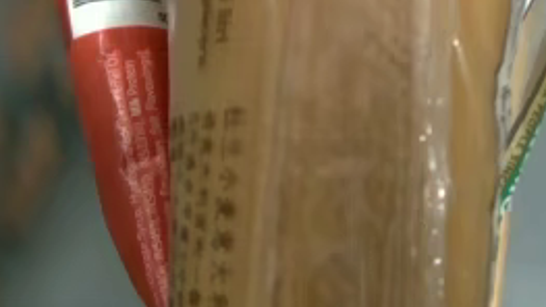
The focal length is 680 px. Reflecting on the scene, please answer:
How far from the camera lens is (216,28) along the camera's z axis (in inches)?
2.62

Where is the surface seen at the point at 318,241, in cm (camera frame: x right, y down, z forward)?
(0.4, 0.8, 6.3)

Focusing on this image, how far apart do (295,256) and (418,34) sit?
24 millimetres

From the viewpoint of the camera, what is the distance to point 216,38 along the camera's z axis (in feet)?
0.219

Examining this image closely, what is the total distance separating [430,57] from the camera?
62 millimetres

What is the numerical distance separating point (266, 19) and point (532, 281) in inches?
5.60

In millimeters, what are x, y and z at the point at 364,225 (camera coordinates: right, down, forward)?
(8, 7, 62)

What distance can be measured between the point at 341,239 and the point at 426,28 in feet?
0.070

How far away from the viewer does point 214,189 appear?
0.218 feet

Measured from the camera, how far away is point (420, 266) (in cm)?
6.2

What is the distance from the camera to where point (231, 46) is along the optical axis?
66mm

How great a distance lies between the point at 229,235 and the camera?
2.57 inches

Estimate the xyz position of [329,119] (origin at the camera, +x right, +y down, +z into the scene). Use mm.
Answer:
(5, -3, 63)

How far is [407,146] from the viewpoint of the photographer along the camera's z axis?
62 mm

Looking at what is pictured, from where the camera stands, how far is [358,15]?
0.205ft

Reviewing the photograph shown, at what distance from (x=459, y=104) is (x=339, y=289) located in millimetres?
21
